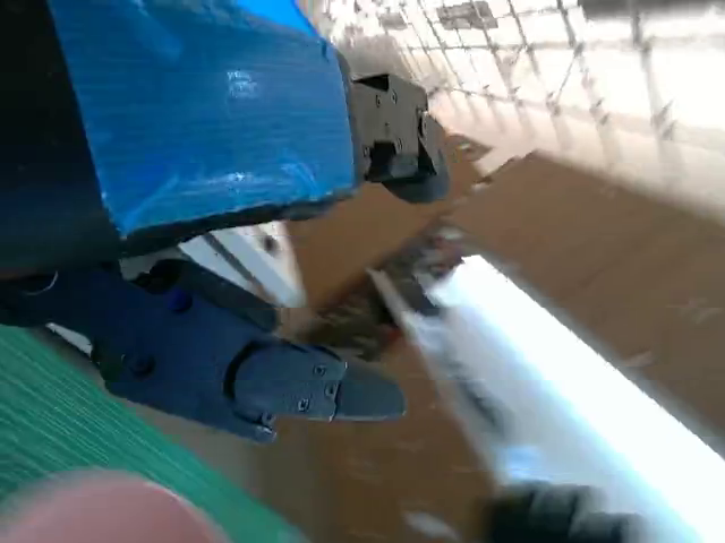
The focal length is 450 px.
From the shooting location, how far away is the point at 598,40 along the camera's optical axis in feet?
10.68

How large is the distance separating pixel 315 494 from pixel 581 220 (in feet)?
7.08

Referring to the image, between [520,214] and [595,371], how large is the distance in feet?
4.19

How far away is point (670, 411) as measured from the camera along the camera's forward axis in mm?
1674

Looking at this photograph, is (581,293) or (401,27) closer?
(581,293)

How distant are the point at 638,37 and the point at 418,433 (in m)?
2.98

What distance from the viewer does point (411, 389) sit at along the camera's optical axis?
2.50 metres

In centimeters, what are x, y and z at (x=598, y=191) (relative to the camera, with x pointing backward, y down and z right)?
(-273.8, -51.3, 147.4)

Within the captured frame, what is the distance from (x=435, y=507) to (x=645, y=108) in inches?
120.85

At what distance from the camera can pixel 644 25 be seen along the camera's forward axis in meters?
2.91

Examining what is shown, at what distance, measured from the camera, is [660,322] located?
1.93 meters

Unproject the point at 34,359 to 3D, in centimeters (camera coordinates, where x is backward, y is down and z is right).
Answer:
(-39.2, 7.6, -29.1)

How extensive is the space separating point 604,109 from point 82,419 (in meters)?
4.06

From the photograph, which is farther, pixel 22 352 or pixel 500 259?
pixel 500 259

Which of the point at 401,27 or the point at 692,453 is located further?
the point at 401,27

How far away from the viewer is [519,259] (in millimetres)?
2764

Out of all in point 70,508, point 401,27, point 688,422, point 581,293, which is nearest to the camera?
point 70,508

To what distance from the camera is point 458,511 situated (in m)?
1.83

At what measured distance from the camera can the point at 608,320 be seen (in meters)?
2.09

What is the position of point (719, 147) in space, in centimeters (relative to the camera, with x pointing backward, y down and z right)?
(-280.1, -80.8, 228.4)

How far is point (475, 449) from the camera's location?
2.01m

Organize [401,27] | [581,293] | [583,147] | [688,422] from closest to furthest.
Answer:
1. [688,422]
2. [581,293]
3. [583,147]
4. [401,27]

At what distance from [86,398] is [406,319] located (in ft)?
9.00
